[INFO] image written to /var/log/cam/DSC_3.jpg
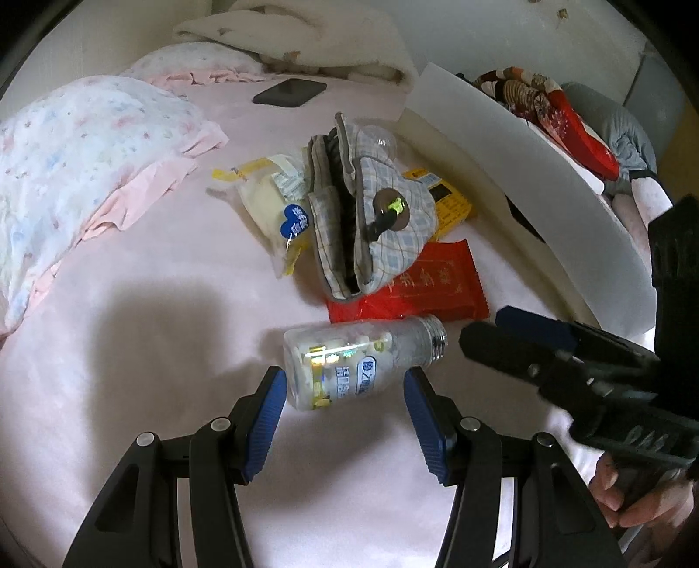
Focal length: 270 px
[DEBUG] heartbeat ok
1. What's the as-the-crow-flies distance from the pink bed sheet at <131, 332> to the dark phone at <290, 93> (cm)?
44.6 cm
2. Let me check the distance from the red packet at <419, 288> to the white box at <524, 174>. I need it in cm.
14.1 cm
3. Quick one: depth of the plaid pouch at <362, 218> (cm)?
12.0 cm
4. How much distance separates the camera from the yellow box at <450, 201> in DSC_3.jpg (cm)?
21.9 cm
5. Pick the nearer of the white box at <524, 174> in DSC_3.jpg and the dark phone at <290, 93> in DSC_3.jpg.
the white box
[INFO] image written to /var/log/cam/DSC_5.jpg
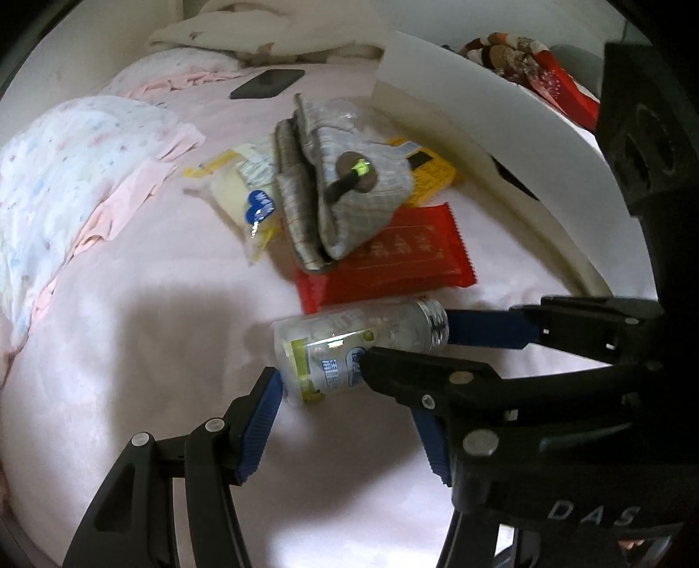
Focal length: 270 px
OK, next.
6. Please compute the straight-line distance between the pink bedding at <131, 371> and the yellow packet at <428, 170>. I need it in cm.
25.8 cm
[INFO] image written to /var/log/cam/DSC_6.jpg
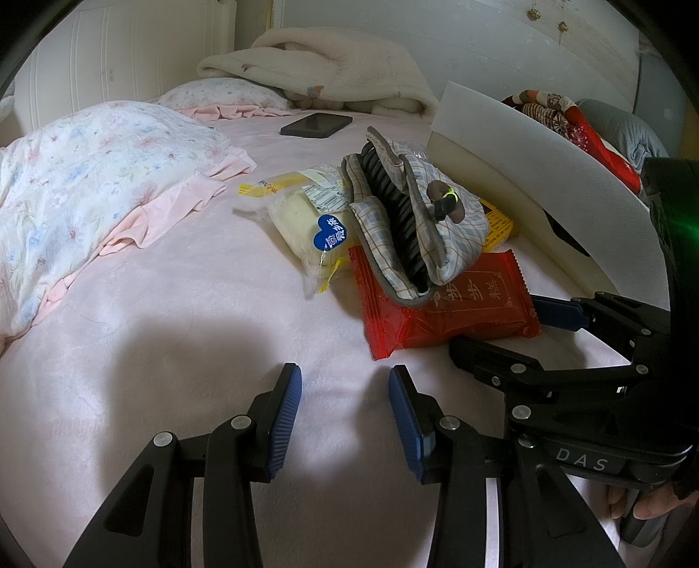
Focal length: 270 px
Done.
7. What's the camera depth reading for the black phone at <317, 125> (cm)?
39.3 cm
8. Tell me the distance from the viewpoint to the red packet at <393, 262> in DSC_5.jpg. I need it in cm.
15.5 cm
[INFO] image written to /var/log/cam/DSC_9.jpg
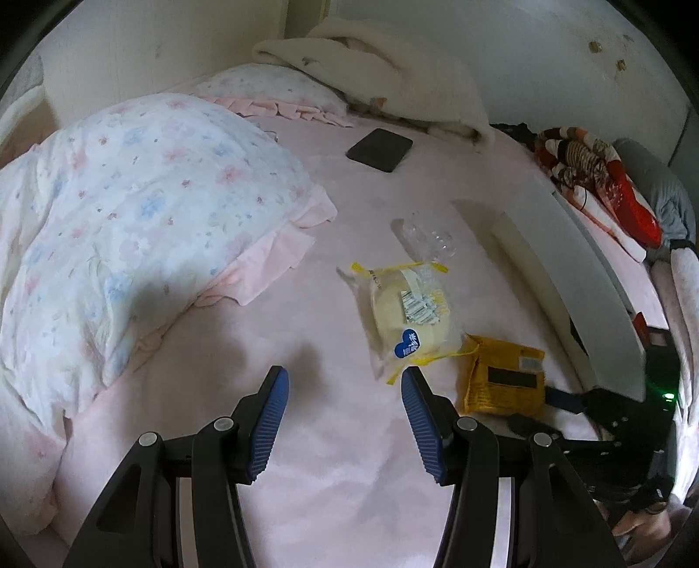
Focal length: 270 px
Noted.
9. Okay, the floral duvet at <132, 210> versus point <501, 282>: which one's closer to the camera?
the floral duvet at <132, 210>
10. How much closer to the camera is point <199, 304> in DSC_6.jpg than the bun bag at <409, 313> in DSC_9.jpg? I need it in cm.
7.5 cm
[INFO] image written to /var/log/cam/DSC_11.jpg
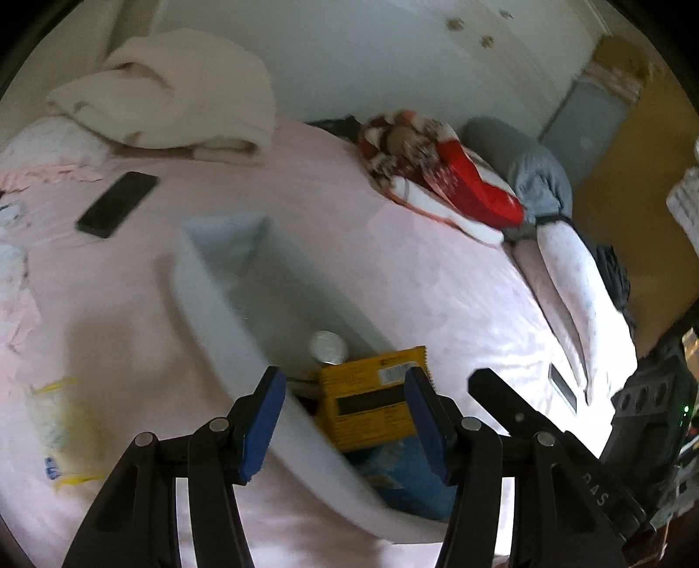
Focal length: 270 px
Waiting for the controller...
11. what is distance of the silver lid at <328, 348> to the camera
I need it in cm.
21.7 cm
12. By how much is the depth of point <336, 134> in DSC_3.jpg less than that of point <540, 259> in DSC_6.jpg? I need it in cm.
4.7 cm
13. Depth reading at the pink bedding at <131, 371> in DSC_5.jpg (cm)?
11.8 cm
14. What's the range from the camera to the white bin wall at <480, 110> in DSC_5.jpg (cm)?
15.1 cm
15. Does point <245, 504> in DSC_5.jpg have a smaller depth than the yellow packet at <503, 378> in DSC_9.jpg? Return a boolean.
true
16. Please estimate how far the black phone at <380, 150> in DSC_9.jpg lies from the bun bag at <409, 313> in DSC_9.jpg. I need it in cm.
34.9 cm
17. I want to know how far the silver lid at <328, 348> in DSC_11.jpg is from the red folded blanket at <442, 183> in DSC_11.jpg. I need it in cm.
55.0 cm
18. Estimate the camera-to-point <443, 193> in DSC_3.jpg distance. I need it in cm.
22.1 cm
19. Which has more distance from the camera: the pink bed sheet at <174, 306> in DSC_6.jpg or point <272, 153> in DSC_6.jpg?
point <272, 153> in DSC_6.jpg
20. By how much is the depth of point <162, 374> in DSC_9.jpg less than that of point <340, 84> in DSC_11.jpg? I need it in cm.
61.4 cm
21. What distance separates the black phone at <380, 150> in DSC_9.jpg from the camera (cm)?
42.0 cm
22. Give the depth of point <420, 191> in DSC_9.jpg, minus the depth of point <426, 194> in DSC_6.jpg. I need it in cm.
25.7 cm
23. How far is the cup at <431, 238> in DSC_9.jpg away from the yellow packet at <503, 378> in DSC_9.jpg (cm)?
18.5 cm
